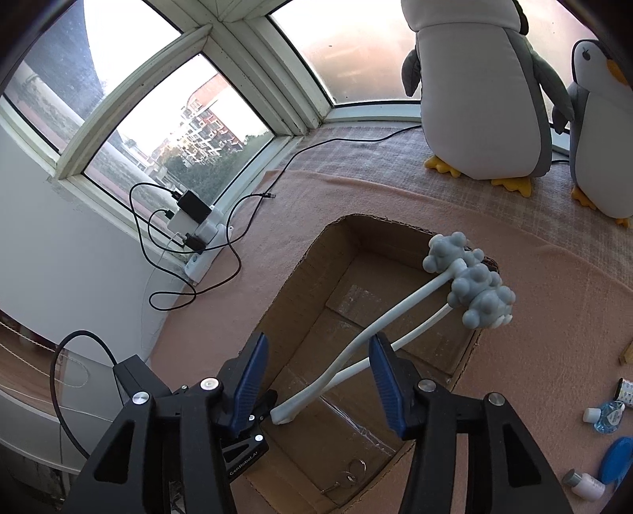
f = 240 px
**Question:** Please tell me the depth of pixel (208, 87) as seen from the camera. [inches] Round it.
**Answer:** Roughly 15 inches.

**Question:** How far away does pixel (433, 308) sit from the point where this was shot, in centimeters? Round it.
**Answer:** Roughly 21 centimeters.

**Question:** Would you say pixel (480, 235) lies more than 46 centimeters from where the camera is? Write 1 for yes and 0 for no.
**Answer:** 0

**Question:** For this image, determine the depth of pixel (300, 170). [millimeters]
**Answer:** Roughly 444 millimeters.

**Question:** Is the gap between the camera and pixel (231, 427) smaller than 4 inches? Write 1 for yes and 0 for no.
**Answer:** 1

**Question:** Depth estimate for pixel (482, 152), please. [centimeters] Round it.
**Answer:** Roughly 20 centimeters.

